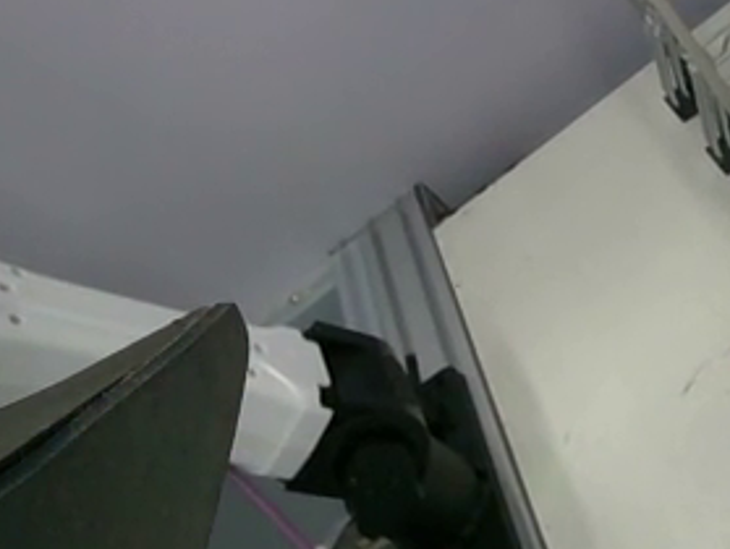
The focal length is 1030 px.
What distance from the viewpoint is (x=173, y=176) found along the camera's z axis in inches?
31.70

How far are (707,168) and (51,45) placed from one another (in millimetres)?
448

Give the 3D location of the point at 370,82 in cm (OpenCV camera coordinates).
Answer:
(0.5, -14.5, 77.7)

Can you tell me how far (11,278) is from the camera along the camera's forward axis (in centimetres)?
47.1

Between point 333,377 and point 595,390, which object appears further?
point 595,390

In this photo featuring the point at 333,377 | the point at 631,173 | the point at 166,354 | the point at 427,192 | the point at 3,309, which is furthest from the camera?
the point at 427,192

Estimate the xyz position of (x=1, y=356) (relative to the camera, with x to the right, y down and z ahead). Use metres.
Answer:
(-0.144, 0.032, 0.451)

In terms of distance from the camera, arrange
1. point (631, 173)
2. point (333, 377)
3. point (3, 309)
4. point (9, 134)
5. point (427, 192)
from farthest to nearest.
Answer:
point (427, 192) → point (9, 134) → point (631, 173) → point (333, 377) → point (3, 309)

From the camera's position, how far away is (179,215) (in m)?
0.83

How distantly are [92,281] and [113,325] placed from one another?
388 millimetres

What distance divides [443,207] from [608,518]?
1.108ft

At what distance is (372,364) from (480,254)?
21.7 cm

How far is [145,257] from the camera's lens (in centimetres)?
84.9

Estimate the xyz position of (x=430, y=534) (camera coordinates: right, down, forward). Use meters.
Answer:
(0.038, 0.144, 0.590)

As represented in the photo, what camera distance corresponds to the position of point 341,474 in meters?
0.54

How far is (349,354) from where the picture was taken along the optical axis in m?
0.57

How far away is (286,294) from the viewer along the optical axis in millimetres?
891

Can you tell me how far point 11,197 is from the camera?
79.8 centimetres

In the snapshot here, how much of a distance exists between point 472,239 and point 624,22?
8.15 inches

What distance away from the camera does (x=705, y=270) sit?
608 millimetres

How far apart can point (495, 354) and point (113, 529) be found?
23.37 inches

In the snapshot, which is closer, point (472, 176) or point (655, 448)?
point (655, 448)

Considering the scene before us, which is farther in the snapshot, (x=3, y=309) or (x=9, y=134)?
(x=9, y=134)
